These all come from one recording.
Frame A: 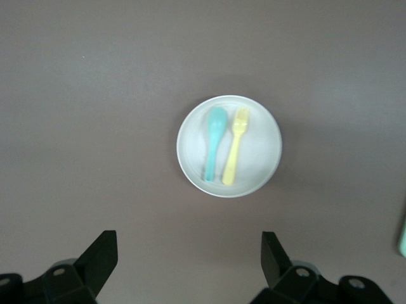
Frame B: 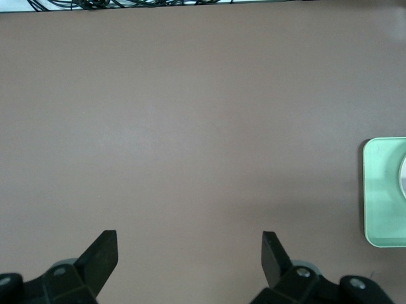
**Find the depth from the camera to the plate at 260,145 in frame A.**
477 mm

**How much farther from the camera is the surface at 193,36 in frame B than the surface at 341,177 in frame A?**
108 mm

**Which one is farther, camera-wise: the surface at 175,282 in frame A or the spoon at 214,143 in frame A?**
the surface at 175,282 in frame A

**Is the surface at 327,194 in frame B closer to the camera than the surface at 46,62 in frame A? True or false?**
false

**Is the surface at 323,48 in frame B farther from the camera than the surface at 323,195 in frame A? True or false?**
true

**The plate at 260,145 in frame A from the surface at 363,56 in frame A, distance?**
250 mm

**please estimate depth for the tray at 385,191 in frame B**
585 mm

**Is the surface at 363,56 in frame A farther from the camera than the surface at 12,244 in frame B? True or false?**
false

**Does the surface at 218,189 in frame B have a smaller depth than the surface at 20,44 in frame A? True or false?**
false

